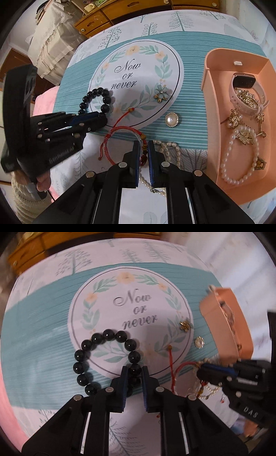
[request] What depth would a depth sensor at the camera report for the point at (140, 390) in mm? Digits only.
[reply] 128
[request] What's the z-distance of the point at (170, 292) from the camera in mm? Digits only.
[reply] 174
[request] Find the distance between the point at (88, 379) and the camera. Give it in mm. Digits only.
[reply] 119
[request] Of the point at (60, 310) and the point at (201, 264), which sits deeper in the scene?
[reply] point at (201, 264)
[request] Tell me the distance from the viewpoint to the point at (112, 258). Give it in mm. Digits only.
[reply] 177
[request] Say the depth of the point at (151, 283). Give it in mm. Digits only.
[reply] 172
